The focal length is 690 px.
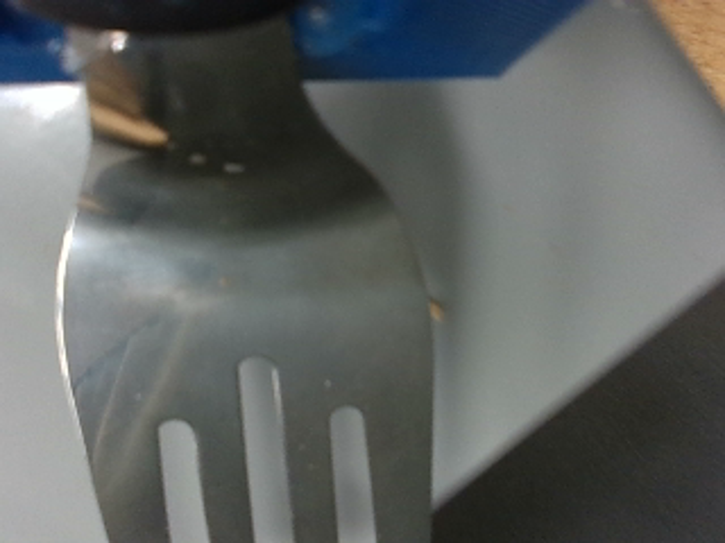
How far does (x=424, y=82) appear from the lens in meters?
0.110

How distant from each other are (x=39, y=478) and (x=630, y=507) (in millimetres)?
243

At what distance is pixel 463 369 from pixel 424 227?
3.2 centimetres

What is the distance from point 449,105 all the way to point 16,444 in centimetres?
9.8

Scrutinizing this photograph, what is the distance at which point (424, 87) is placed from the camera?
0.111 m

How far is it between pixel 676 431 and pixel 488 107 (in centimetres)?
24.2

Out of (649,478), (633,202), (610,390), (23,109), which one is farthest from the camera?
(610,390)

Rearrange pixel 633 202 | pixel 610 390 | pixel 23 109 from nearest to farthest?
1. pixel 23 109
2. pixel 633 202
3. pixel 610 390

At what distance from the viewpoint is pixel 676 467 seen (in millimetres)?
292

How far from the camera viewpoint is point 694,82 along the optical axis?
0.120 m

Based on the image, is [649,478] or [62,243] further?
[649,478]

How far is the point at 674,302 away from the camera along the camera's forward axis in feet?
0.446

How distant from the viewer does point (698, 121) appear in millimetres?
122

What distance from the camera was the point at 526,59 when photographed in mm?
112

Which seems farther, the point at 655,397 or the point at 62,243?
the point at 655,397

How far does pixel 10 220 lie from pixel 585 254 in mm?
98

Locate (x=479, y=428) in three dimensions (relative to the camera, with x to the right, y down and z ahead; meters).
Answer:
(0.022, 0.033, 0.143)

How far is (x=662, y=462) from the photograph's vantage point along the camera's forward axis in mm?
298

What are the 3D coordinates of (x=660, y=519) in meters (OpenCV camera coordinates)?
(0.115, 0.101, 0.280)

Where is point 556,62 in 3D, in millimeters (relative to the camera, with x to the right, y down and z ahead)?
(29, -33, 112)

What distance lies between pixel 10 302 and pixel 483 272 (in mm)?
81

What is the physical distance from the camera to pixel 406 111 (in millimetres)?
112
